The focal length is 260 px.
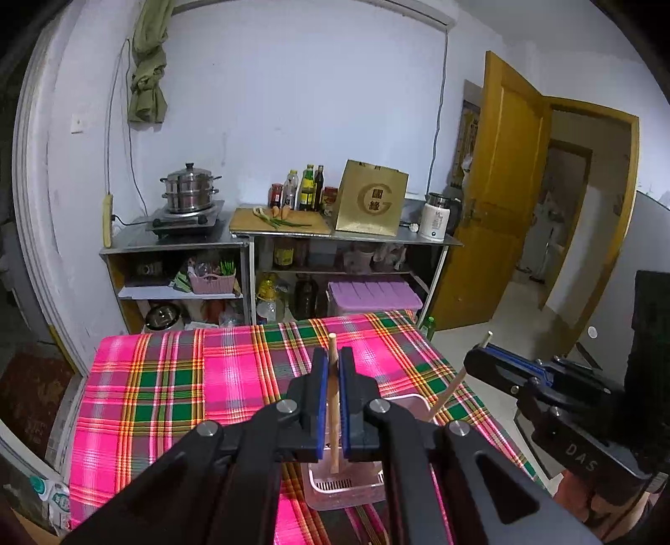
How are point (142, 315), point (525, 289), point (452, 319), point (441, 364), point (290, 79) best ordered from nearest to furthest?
point (441, 364), point (290, 79), point (142, 315), point (452, 319), point (525, 289)

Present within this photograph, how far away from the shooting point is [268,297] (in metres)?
1.438

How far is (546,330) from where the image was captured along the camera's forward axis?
1948mm

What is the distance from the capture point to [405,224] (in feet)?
4.554

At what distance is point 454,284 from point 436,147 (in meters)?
0.921

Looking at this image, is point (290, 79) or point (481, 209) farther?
point (481, 209)

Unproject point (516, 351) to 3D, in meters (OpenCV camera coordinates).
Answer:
(1.487, 0.511, 1.634)

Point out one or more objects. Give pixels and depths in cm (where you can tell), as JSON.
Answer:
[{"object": "wooden chopstick", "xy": [332, 402]}, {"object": "clear pink utensil basket", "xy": [344, 491]}, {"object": "single burner", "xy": [184, 220], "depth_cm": 94.6}]

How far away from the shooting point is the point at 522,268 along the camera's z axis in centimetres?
298.3

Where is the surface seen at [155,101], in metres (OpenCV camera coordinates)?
(-0.942, -0.999, 0.856)

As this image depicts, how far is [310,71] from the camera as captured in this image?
104.6cm

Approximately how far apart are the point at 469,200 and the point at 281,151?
1097 mm

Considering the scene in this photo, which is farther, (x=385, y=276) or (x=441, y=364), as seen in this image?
(x=385, y=276)

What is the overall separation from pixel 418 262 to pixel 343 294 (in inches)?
22.91

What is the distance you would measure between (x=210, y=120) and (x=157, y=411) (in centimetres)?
139.1

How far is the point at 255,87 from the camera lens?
1034mm

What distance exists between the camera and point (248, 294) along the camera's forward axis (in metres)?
1.176

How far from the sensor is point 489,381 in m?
0.122
